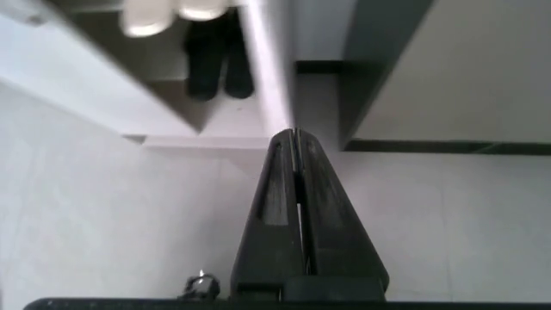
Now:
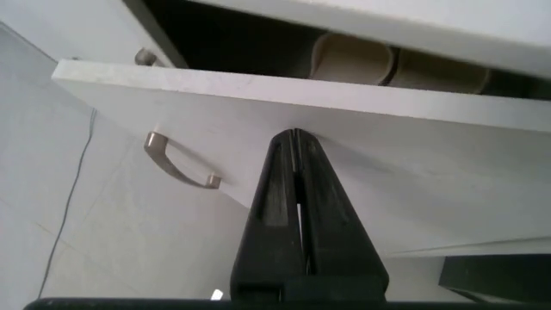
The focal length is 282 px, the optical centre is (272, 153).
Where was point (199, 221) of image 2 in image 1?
[133, 186]
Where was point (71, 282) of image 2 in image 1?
[27, 292]
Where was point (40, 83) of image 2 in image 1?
out of view
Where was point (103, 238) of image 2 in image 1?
[45, 240]
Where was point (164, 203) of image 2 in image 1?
[94, 184]
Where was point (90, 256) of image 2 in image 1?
[38, 260]
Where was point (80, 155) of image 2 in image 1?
out of view
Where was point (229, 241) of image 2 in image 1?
[166, 192]
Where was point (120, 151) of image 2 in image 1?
[28, 156]
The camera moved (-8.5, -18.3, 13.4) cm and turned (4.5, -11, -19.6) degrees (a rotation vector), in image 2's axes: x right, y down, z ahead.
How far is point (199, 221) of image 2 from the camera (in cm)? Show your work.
Same point in image 1: (133, 186)
Lens distortion: small
Without the rotation = (133, 186) rotated by (-4.5, 11, 19.6) degrees = (187, 168)
Disparity in y = 168 - 221 = -53 px
Pixels from centre = 168 - 153 = 15 px
Depth = (focal length * move down - pixels from centre * move ahead) / disparity = (282 * (-18.3) - 15 * 13.4) / (-53) = (-5160.6 - 201) / (-53) = -5361.6 / (-53) = 101.2 cm
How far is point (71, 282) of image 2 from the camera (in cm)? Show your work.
Same point in image 1: (27, 292)
Lens distortion: small
Without the rotation = (27, 292) rotated by (-4.5, 11, 19.6) degrees = (73, 225)
Disparity in y = 225 - 282 = -57 px
Pixels from centre = 225 - 153 = 72 px
Depth = (focal length * move down - pixels from centre * move ahead) / disparity = (282 * (-18.3) - 72 * 13.4) / (-57) = (-5160.6 - 964.8) / (-57) = -6125.4 / (-57) = 107.5 cm
